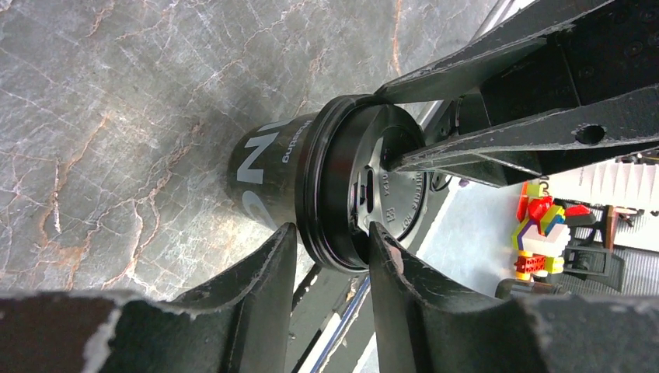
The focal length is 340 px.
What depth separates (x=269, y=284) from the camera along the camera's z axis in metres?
0.084

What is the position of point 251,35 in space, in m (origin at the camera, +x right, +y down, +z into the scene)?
(-0.053, -0.097, 0.213)

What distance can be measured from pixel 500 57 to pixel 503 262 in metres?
0.589

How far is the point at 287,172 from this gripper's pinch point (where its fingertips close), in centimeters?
3.3

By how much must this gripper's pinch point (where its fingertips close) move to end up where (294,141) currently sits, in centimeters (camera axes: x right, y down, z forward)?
(-1.7, -4.1, 1.0)

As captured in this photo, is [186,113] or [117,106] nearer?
[117,106]

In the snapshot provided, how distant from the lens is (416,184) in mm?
176

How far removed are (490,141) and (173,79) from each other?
16.4 centimetres

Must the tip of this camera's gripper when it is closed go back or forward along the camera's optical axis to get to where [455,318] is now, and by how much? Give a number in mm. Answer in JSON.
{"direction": "back", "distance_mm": 106}

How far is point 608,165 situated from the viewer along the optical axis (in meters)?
0.644

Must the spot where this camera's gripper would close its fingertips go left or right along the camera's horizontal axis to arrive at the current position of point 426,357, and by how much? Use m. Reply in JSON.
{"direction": "right", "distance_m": 0.018}

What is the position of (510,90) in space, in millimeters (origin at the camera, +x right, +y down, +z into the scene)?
(96, -53, 182)

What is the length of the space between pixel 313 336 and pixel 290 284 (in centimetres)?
18.9

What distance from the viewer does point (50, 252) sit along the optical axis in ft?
0.497

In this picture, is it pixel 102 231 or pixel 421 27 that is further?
pixel 421 27

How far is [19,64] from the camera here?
13.8cm

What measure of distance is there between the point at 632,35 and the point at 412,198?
114 mm

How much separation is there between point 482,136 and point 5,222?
0.676 feet

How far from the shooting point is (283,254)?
10.9 centimetres

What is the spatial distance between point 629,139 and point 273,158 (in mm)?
147

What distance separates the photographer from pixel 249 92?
0.711ft

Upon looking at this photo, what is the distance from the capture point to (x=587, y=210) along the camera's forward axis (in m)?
0.805

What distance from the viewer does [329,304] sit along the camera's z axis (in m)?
0.294

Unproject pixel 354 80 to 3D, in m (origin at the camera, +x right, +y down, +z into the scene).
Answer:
(0.017, -0.092, 0.288)

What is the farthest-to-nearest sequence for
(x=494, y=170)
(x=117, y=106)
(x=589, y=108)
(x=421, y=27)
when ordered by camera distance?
(x=421, y=27)
(x=494, y=170)
(x=117, y=106)
(x=589, y=108)

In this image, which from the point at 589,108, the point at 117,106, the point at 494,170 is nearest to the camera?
the point at 589,108

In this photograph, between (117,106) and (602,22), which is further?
(117,106)
